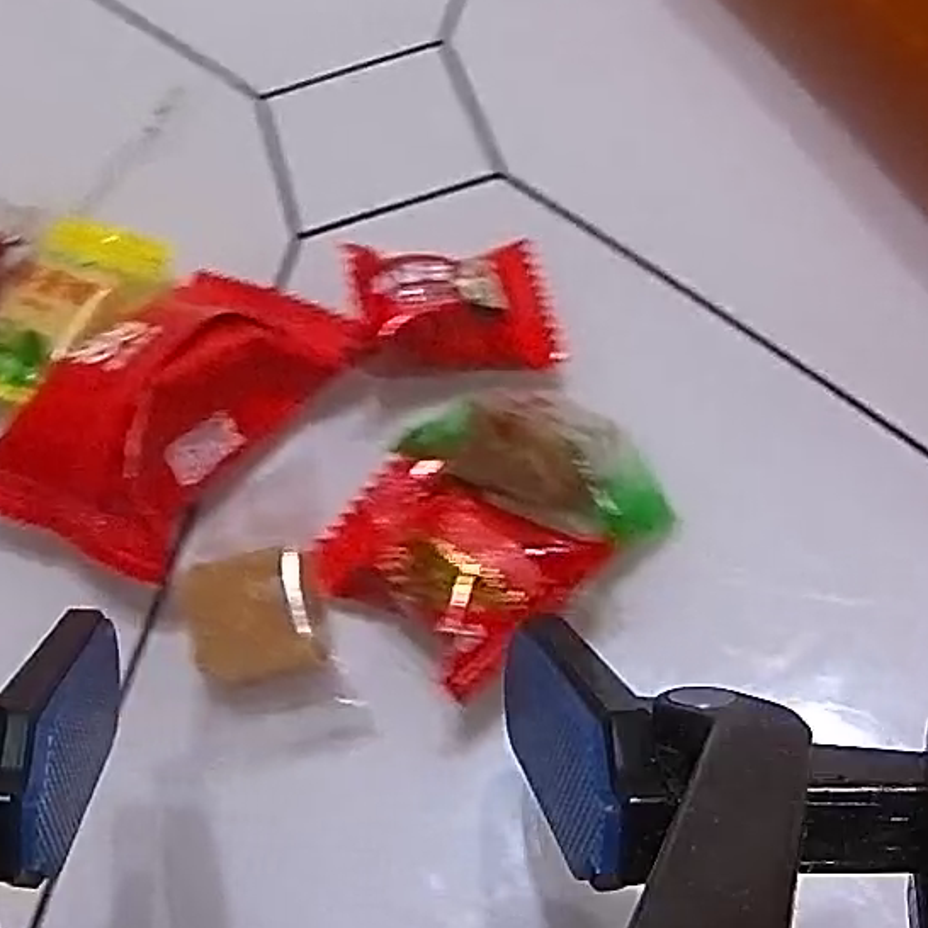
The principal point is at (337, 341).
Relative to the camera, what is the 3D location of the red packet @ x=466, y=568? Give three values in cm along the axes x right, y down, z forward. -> (2.4, 3.6, 19.5)
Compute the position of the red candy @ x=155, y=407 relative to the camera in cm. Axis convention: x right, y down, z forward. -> (-2.7, 1.3, 21.9)
